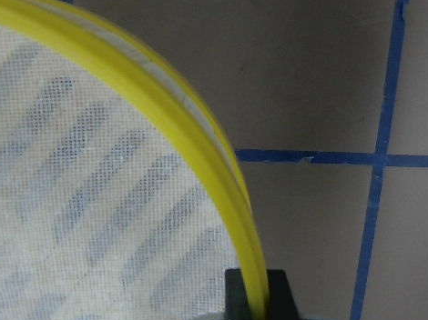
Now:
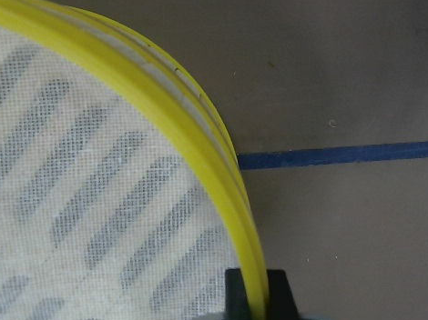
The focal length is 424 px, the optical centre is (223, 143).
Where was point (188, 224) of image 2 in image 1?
moved
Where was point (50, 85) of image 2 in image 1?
moved
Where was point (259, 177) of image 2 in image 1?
out of view
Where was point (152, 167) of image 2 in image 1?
moved
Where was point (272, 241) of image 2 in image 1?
out of view
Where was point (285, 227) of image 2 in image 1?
out of view
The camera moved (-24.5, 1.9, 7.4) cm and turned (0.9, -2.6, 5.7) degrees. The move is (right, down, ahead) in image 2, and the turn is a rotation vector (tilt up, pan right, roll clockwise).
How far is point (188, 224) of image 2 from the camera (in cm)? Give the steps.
In image 1: it moved, so can't triangulate
Depth ≈ 16.0 cm
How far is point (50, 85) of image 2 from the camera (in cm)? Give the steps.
In image 1: it moved, so can't triangulate
Depth ≈ 14.7 cm
